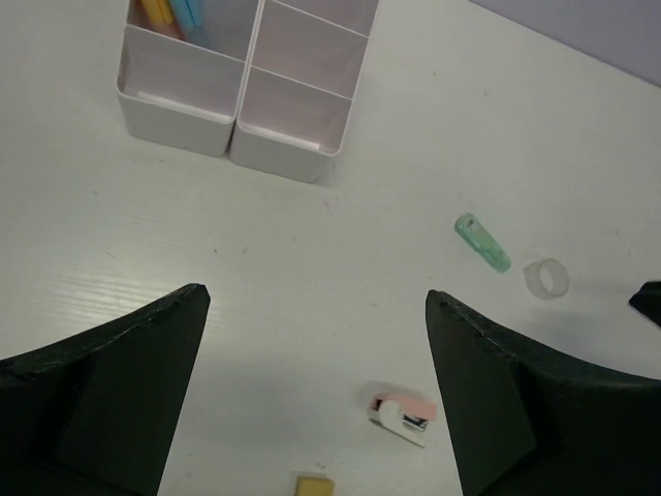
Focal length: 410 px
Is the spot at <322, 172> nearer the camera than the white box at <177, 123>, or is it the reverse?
the white box at <177, 123>
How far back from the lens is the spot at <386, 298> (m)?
~0.431 metres
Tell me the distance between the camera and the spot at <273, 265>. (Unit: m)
~0.395 metres
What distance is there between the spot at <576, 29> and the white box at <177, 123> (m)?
~0.606 metres
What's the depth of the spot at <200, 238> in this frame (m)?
~0.377 metres
